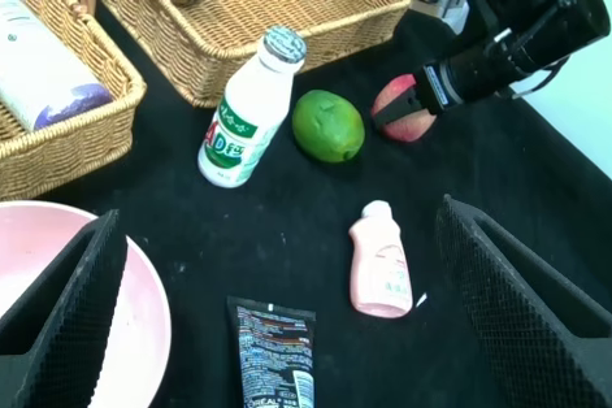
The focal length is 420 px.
Operator: In a y-up frame laid over the photo, is the y component of the offset vector from the lime at (x=328, y=125) toward the pale pink bottle at (x=380, y=280) positive or negative?
Robot: negative
Operator: Were the tube at (x=273, y=329) and the pale pink bottle at (x=380, y=280) swapped, would the camera then see the tube at (x=273, y=329) to the left or right of the pale pink bottle at (x=380, y=280)?
Robot: right
Operator: Drawing a vertical divider line midway between the pale pink bottle at (x=380, y=280) and the tube at (x=273, y=329), which side of it is the pale pink bottle at (x=380, y=280) on, right or left?
Robot: right
Operator: Scanning this photo from top to bottom, which of the lime at (x=328, y=125) or the tube at (x=273, y=329) do you reach last?
Robot: the tube
